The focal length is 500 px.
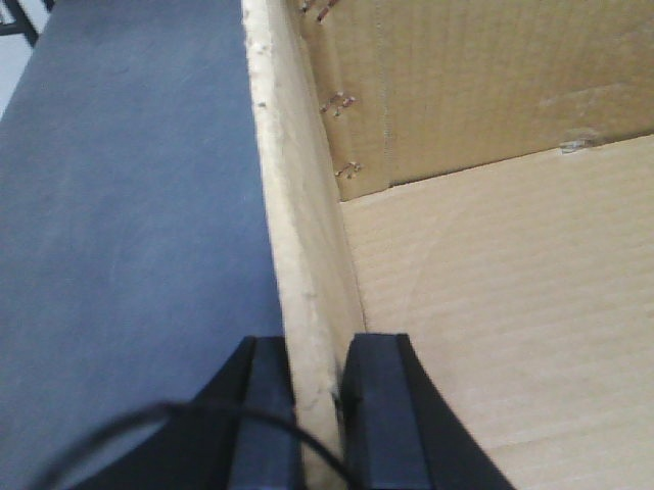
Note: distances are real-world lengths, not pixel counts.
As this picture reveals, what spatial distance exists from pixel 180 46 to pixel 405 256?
597 mm

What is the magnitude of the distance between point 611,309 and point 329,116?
18.4cm

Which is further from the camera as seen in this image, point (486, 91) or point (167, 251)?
point (167, 251)

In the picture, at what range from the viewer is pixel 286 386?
3.50 inches

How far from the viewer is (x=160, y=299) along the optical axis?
1.661 feet

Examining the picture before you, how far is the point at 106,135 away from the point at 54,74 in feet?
0.622

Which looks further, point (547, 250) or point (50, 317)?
point (50, 317)

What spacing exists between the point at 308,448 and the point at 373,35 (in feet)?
0.665

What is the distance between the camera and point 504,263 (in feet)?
0.967

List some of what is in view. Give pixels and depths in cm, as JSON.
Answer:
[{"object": "belt", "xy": [124, 204], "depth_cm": 59.2}]

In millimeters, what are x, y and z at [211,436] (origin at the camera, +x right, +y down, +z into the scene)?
(-15, 30, 71)

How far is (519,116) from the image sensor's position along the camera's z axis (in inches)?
11.87

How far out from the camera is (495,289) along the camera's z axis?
287 millimetres

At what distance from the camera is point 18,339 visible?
0.493 m

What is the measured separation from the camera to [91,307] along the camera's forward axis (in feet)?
1.673

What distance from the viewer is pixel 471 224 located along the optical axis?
31.1 centimetres

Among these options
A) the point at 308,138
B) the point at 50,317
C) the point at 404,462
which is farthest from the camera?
the point at 50,317

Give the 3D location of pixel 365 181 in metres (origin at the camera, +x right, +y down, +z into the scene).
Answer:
(0.032, -0.027, 0.324)
